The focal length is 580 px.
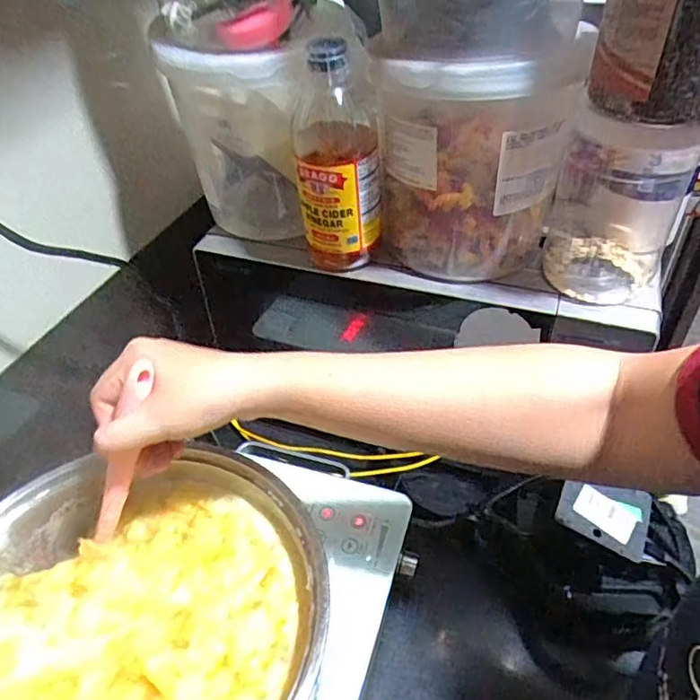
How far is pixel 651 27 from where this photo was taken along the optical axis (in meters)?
0.335

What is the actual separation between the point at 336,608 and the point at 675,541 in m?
0.302

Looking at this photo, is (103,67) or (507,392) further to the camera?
(103,67)

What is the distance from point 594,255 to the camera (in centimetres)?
51.6

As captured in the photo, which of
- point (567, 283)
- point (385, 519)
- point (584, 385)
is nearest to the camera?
point (584, 385)

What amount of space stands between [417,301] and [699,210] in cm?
29.5

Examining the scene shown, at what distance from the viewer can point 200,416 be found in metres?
0.360

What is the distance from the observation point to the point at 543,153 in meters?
0.438

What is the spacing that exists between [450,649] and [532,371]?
1.018ft

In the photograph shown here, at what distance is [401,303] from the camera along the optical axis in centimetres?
53.2

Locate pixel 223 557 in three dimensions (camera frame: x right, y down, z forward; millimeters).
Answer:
(-91, 149, 419)

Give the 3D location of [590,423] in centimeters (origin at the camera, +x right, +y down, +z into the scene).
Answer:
(14.1, 4.3, 34.2)

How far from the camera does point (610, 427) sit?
33.8 centimetres

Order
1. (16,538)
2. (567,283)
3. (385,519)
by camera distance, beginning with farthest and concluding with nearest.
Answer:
(385,519), (567,283), (16,538)

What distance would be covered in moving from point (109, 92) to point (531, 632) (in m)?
0.722

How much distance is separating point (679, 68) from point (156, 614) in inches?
18.45

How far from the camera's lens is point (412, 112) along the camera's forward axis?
44.5cm

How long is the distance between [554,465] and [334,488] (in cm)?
27.5

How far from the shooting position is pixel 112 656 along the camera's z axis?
0.372 meters

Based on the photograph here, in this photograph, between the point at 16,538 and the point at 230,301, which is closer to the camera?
the point at 16,538

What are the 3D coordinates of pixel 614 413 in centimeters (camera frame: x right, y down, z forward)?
(15.2, 3.6, 33.6)

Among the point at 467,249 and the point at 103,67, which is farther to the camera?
the point at 103,67

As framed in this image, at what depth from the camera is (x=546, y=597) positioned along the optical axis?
0.550 meters
